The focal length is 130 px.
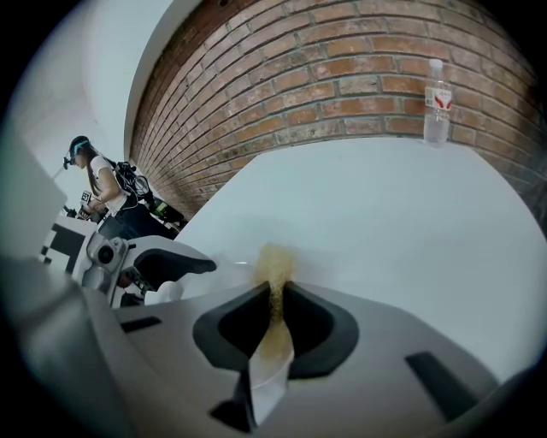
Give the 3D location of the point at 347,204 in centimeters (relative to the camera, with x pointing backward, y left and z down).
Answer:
(-16.8, -9.9, -2.2)

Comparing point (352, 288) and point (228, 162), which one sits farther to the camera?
point (228, 162)

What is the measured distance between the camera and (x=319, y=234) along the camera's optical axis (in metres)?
0.151

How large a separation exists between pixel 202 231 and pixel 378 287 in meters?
0.293

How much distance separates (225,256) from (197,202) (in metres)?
1.277

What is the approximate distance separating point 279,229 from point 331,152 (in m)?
0.270

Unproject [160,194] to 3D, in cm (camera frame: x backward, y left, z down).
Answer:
(-166.8, 189.9, -40.8)

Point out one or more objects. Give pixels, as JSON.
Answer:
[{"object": "brick wall", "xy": [343, 78]}, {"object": "clear water bottle", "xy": [437, 103]}]

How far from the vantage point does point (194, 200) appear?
118.7cm

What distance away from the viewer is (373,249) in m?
0.113

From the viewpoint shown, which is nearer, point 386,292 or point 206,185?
point 386,292

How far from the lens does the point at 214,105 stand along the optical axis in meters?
0.410

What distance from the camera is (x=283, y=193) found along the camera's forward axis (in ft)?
0.787

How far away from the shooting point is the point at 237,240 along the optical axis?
0.634 feet

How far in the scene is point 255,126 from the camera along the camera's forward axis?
434 mm

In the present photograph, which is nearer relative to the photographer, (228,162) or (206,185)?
(228,162)

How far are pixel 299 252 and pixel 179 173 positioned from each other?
125.0 centimetres

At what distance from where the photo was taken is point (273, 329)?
0.101 m
